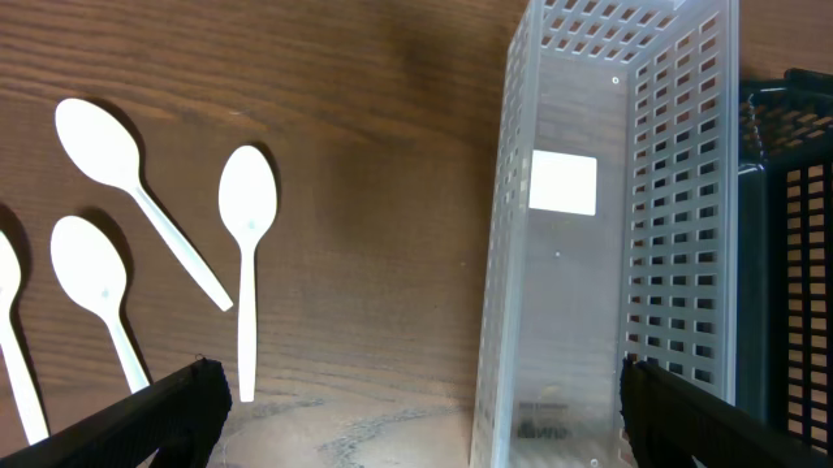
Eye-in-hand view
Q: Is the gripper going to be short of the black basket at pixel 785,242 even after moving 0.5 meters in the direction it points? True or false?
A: false
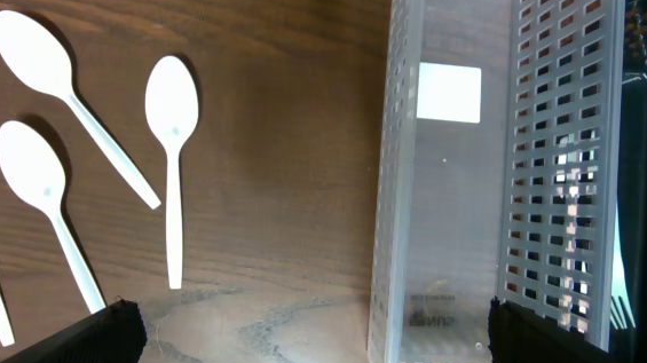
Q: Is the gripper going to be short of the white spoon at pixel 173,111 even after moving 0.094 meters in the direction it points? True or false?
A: true
